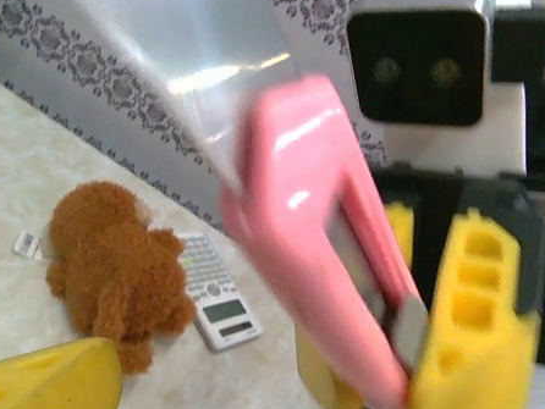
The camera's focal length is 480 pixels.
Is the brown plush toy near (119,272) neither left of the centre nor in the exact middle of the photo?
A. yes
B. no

B. no

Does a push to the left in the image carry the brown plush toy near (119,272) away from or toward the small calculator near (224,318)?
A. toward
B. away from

B. away from

